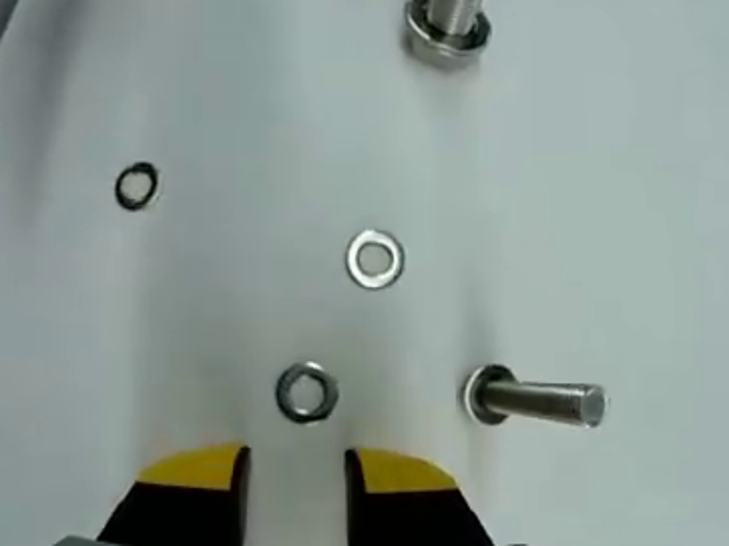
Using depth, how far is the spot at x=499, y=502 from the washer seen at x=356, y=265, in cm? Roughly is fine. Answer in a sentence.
The segment joining the spot at x=499, y=502 and the washer seen at x=356, y=265 has a length of 10 centimeters.
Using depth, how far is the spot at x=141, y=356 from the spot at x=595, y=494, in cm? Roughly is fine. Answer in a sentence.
The segment joining the spot at x=141, y=356 and the spot at x=595, y=494 has a length of 18 centimeters.
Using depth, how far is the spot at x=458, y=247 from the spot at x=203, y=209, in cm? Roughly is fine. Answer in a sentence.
The segment joining the spot at x=458, y=247 and the spot at x=203, y=209 has a length of 9 centimeters.
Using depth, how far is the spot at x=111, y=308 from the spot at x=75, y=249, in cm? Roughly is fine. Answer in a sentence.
The segment joining the spot at x=111, y=308 and the spot at x=75, y=249 has a length of 3 centimeters.
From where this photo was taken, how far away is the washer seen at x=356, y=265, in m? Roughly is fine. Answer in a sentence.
The distance between the lens and the washer seen at x=356, y=265 is 0.14 meters.
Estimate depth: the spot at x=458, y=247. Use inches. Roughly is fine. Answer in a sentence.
The z-distance from the camera to the spot at x=458, y=247 is 6 inches.
